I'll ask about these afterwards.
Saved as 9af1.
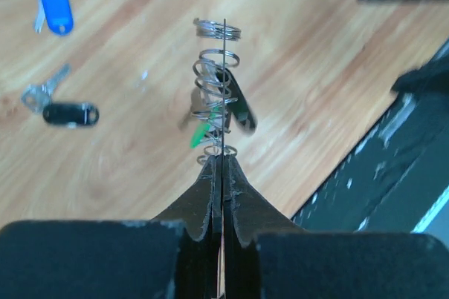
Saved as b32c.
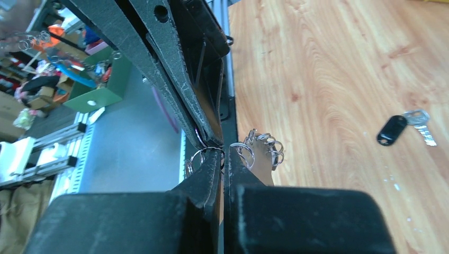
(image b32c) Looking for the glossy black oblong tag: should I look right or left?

right

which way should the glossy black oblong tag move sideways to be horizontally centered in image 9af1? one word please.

right

